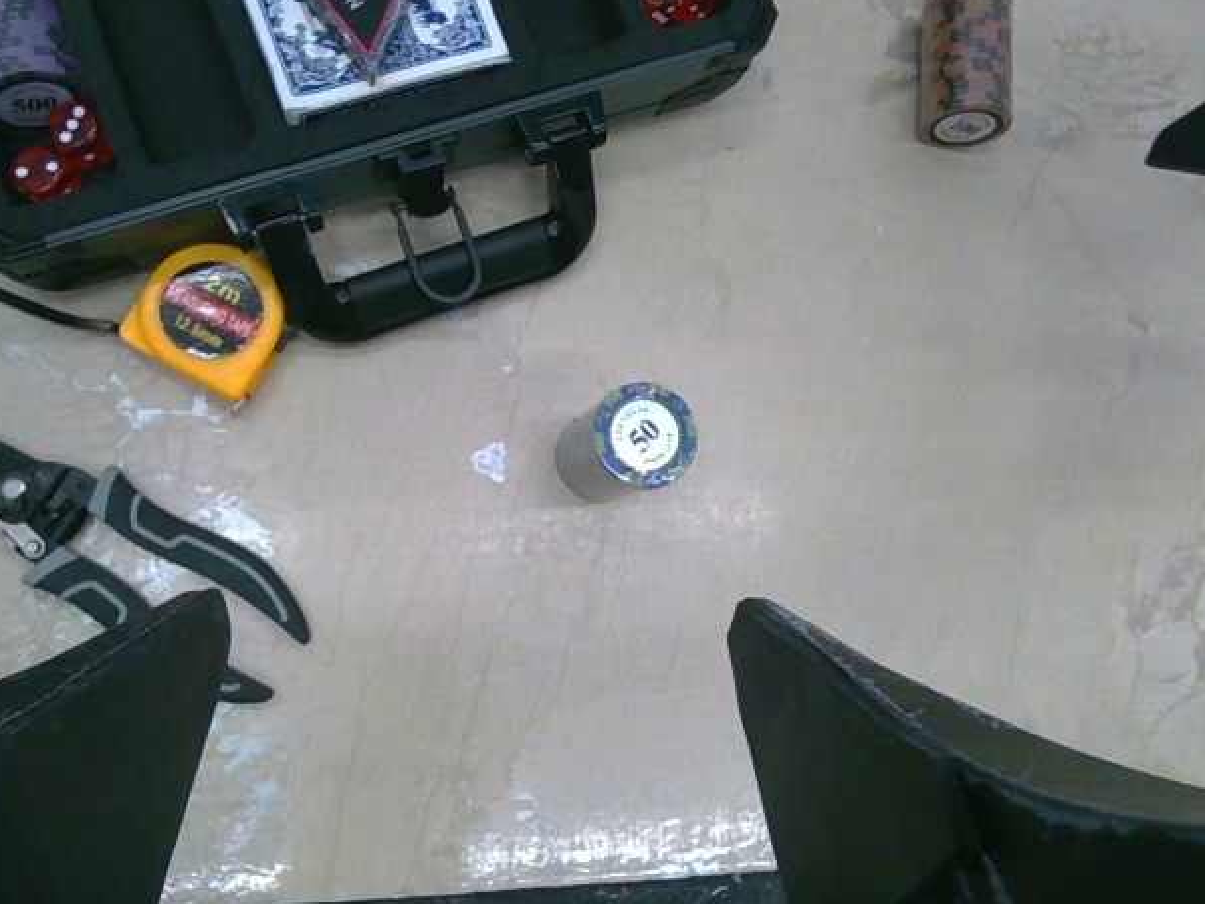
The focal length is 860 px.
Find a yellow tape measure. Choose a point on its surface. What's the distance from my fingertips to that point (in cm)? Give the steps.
Where the fingertips would meet: at (477, 609), depth ≈ 14.8 cm
Yellow tape measure: at (209, 316), depth ≈ 34.1 cm
Forward = object depth − fingertip depth = 34.1 − 14.8 = 19.3 cm
Right of the fingertips ≈ -11.7 cm
Down from the fingertips ≈ -8.5 cm
Total distance = √(forward² + right² + down²) = √(19.3² + (-11.7)² + (-8.5)²) = 24.1 cm
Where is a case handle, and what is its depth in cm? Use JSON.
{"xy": [349, 310], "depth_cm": 34.9}
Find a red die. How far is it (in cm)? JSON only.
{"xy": [44, 175], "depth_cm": 31.0}
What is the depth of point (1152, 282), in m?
0.440
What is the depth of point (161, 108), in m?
0.327
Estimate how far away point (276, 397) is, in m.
0.361
